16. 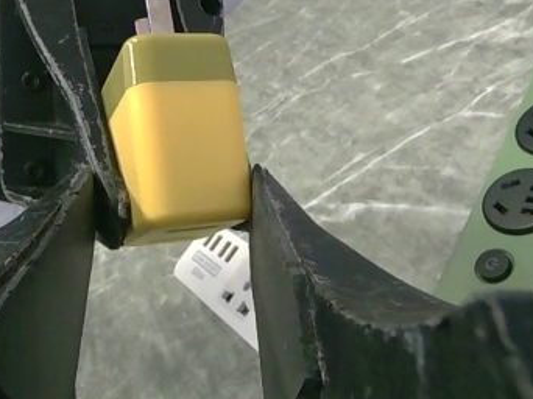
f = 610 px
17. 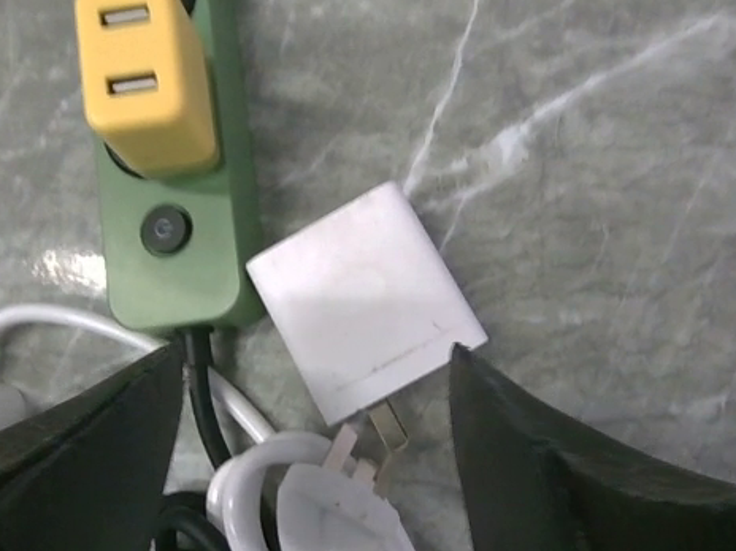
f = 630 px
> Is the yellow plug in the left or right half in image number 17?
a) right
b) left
b
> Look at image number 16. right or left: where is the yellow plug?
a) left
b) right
a
